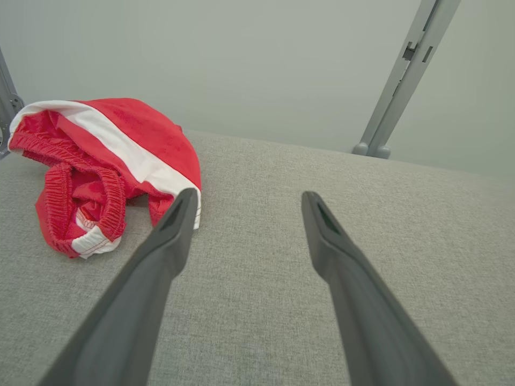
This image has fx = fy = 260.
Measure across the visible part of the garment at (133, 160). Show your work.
Physical span: about 13.6 cm
Edges: (45, 184), (191, 145)
Span in pixels = sqrt((191 - 45)^2 + (184 - 145)^2) = 151 px
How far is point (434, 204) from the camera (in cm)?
31.7
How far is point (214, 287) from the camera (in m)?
0.205
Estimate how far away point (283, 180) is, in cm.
31.6
